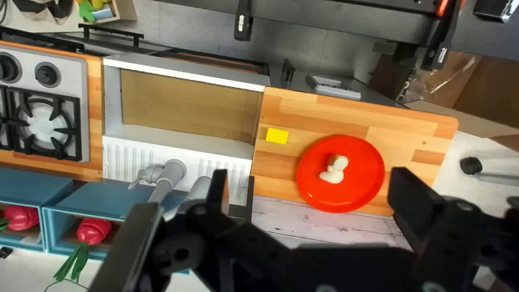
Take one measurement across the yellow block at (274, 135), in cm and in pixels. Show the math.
True span ≈ 4.3 cm
Edge pixels: (266, 134), (287, 138)
Span in the image = √((287 - 266)² + (138 - 134)²) = 21 px
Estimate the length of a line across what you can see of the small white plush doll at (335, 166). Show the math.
True span ≈ 6.5 cm
Edge pixels: (328, 182), (341, 155)
Span in the image = √((341 - 328)² + (182 - 155)²) = 30 px
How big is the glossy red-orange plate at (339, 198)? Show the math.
True span ≈ 18.5 cm
Edge pixels: (297, 174), (384, 174)
Span in the image = 384 - 297 = 87 px
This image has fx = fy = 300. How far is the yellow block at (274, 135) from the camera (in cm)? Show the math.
Distance from the camera = focal length × true span / span in the image = 300 × 4.3 / 21 = 61.4 cm
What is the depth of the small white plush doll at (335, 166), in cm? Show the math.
Distance from the camera = focal length × true span / span in the image = 300 × 6.5 / 30 = 65.0 cm
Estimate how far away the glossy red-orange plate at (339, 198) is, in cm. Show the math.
Distance from the camera = focal length × true span / span in the image = 300 × 18.5 / 87 = 63.8 cm
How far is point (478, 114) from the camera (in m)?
1.064
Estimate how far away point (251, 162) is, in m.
0.672
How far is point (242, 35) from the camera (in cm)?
51.2
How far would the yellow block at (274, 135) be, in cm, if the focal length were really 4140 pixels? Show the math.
Distance from the camera = focal length × true span / span in the image = 4140 × 4.3 / 21 = 847.7 cm
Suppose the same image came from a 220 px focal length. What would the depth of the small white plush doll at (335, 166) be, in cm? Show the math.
Distance from the camera = focal length × true span / span in the image = 220 × 6.5 / 30 = 47.7 cm
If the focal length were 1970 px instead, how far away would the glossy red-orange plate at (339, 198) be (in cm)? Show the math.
Distance from the camera = focal length × true span / span in the image = 1970 × 18.5 / 87 = 418.9 cm
